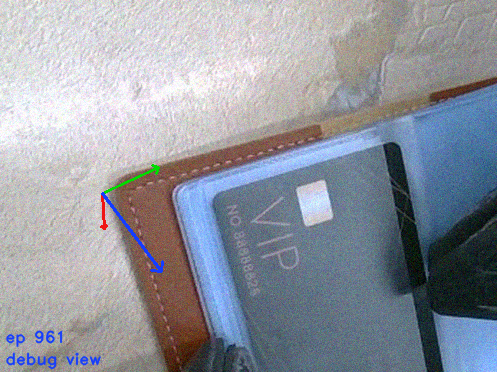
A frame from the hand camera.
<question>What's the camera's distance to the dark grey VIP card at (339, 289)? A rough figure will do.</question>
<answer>16 centimetres</answer>
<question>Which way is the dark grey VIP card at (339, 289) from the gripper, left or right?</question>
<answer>right</answer>
